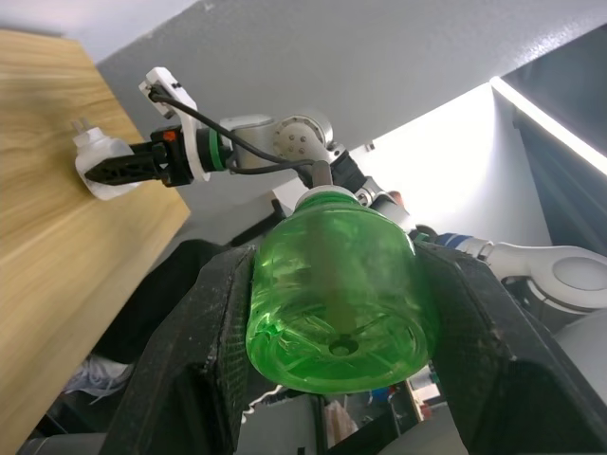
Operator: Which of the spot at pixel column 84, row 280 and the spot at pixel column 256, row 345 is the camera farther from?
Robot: The spot at pixel column 84, row 280
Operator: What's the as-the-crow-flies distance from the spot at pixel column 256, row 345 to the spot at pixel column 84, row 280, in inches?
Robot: Around 14.2 in
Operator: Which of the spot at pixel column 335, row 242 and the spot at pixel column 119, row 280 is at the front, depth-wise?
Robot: The spot at pixel column 335, row 242
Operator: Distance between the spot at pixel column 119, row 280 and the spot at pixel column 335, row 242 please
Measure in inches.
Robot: Around 15.9 in
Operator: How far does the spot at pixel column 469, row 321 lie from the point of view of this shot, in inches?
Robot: Around 2.6 in
